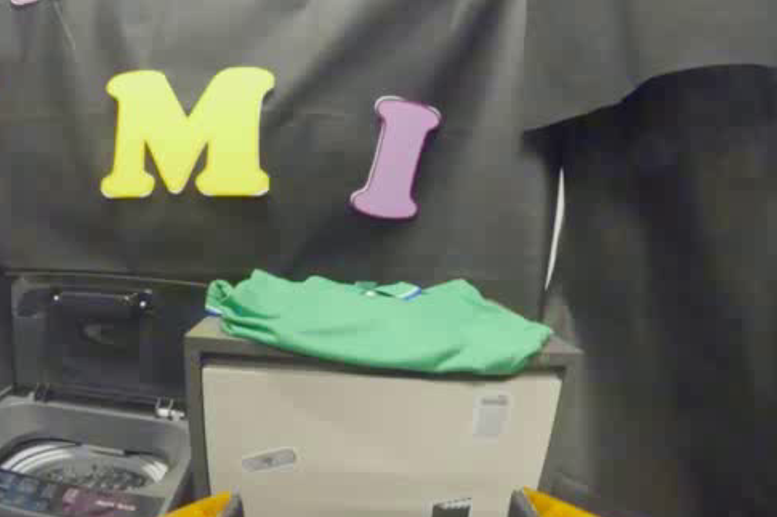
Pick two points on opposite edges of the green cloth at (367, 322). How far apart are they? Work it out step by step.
Actual size ≈ 33.8 cm
Edge pixels: (220, 316), (550, 331)
Size in pixels = √((550 - 220)² + (331 - 316)²) = 330 px
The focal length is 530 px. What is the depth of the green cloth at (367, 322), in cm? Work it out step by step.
Depth = focal length × actual size / size in pixels = 530 × 33.8 / 330 = 54.3 cm
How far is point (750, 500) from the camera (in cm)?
55.5
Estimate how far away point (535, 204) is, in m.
1.057
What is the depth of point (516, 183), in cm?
107.0
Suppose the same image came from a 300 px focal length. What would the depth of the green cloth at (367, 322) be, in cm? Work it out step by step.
Depth = focal length × actual size / size in pixels = 300 × 33.8 / 330 = 30.7 cm
